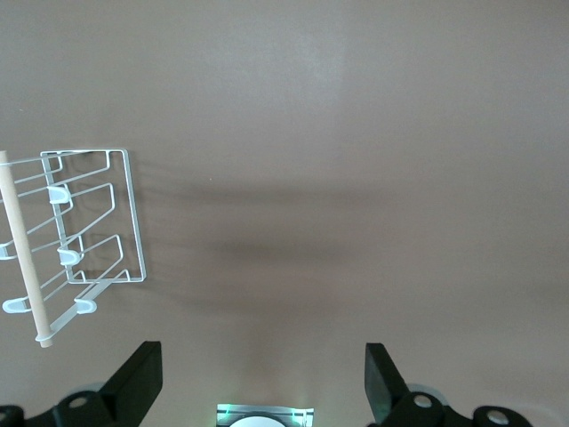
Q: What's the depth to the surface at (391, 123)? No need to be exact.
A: roughly 537 mm
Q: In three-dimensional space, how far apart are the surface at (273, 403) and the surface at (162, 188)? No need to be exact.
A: roughly 480 mm
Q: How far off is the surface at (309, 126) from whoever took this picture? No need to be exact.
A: roughly 538 mm
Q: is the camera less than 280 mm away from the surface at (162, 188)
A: no
